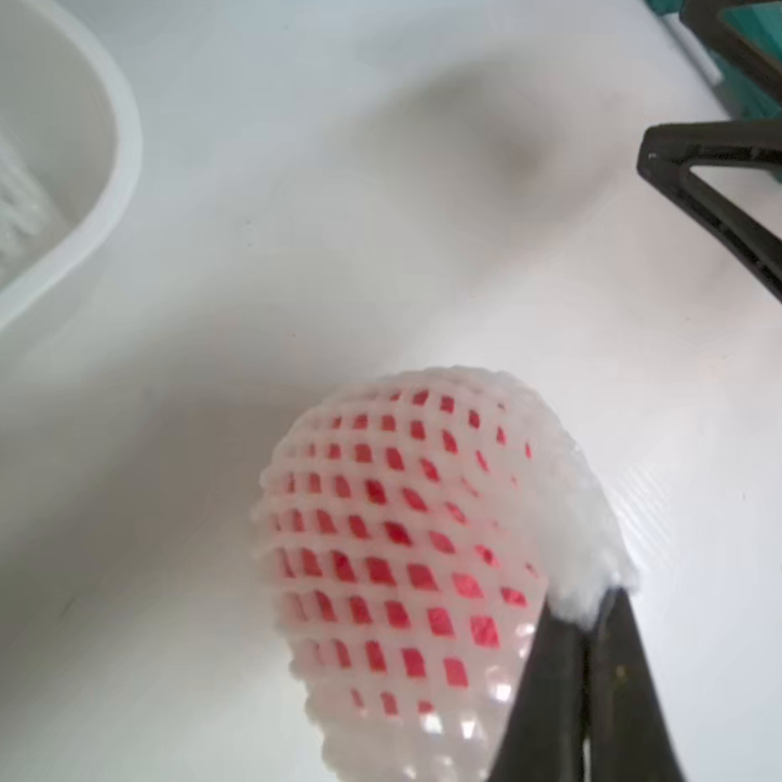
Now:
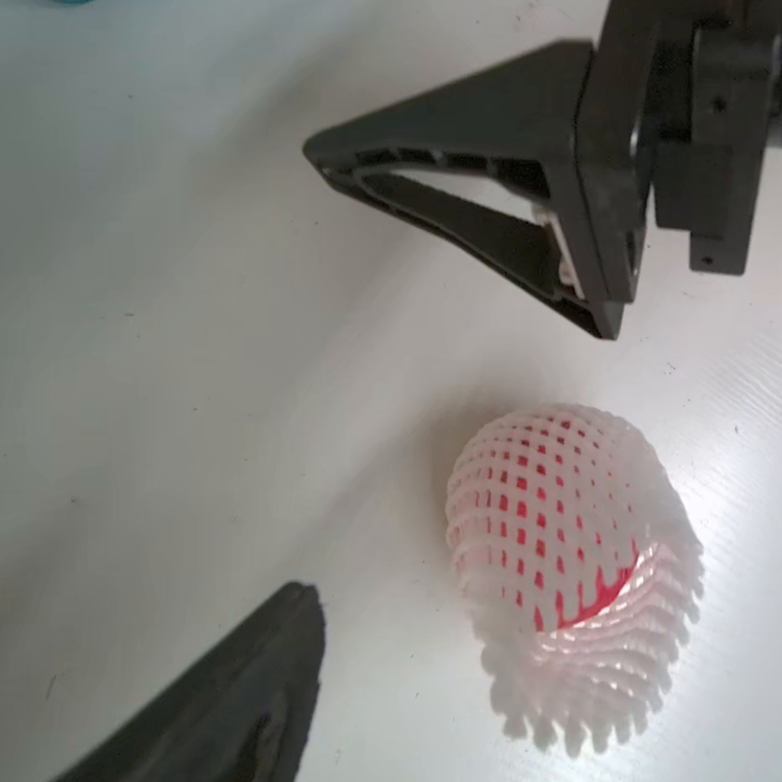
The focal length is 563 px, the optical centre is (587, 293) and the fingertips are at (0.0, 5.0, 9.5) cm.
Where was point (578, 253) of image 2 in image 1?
out of view
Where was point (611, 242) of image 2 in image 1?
out of view
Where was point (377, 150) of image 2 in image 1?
[732, 148]
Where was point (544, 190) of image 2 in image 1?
out of view
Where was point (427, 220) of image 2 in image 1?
[715, 214]
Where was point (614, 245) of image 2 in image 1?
out of view
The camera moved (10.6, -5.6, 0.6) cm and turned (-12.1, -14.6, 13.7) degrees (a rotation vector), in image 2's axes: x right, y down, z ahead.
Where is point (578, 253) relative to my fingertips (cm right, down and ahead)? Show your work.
Match in image 1: out of view, so can't triangulate
Depth by eye ≈ 10.7 cm
Right of the camera = (x - centre x) × depth / focal length = (578 - 587) × 10.7 / 563 = -0.2 cm
Down from the camera = (y - centre y) × depth / focal length = (253 - 293) × 10.7 / 563 = -0.8 cm
Offset = (right, down, depth) - fingertips = (-0.2, -0.8, 10.7) - (0.0, 5.0, 9.5) = (-0.2, -5.8, 1.2) cm
Would closing now pinch that exact spot? no
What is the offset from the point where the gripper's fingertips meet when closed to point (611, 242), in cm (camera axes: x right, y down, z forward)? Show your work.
Match in image 1: out of view, so can't triangulate
Depth by eye ≈ 10.3 cm
Right of the camera = (x - centre x) × depth / focal length = (611 - 587) × 10.3 / 563 = 0.4 cm
Down from the camera = (y - centre y) × depth / focal length = (242 - 293) × 10.3 / 563 = -0.9 cm
Offset = (right, down, depth) - fingertips = (0.4, -0.9, 10.3) - (0.0, 5.0, 9.5) = (0.4, -5.9, 0.8) cm
Would closing now pinch that exact spot? no
